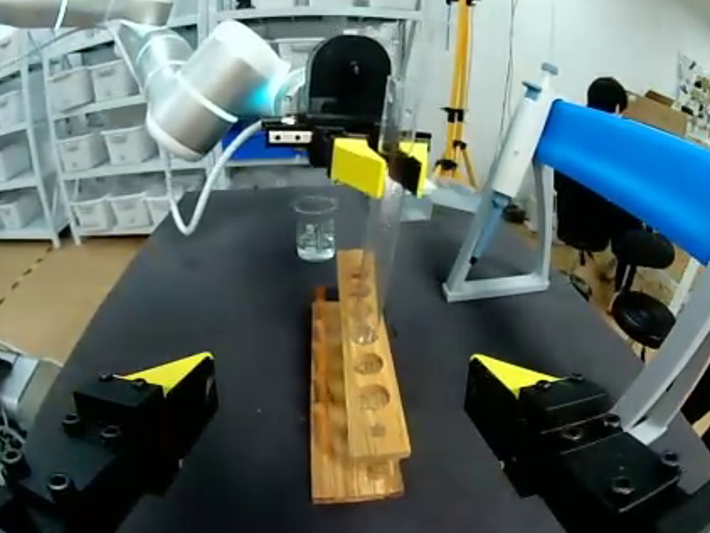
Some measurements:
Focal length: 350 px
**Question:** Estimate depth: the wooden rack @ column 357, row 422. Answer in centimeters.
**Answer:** 20.6 centimeters or so.

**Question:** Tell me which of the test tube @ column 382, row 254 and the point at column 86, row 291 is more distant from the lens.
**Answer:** The point at column 86, row 291 is more distant.

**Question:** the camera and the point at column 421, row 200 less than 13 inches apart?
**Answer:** no

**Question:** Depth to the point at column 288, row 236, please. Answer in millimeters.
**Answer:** 598 millimeters.

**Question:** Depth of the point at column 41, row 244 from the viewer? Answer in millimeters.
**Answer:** I'd estimate 1969 millimeters.

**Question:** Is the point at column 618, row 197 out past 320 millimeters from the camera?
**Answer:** no

